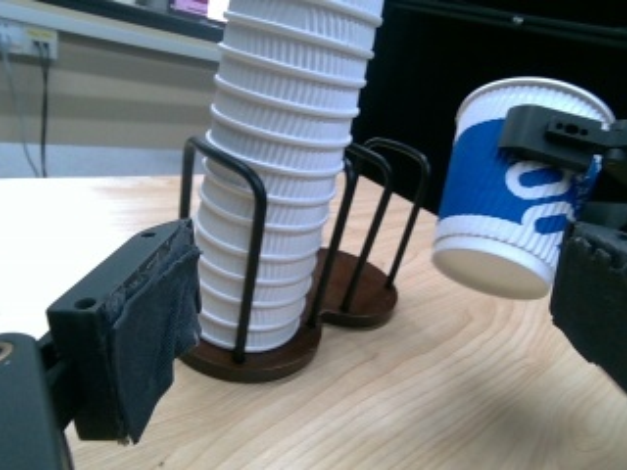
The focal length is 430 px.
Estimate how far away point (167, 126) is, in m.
1.571
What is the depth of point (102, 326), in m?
0.065
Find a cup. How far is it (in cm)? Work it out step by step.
Location: (514, 198)
Endpoints: (450, 163), (578, 204)
Span in the image = √((578 − 450)² + (204 − 163)²) = 134 px
Physical span ≈ 6.1 cm
Distance from the camera = focal length × physical span ÷ span in the image = 430 × 6.1 ÷ 134 = 19.6 cm
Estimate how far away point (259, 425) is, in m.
0.227
